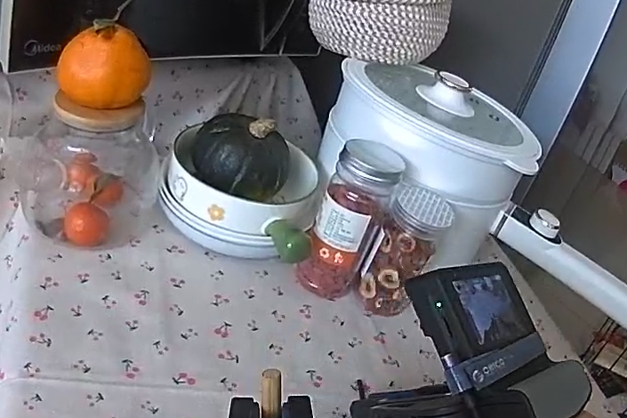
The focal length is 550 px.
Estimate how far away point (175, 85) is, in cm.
67.1
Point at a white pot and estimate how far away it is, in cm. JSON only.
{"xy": [463, 147], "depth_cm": 47.1}
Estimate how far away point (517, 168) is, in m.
0.477
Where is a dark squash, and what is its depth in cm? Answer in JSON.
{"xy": [241, 155], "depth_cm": 50.5}
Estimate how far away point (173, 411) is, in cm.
38.7
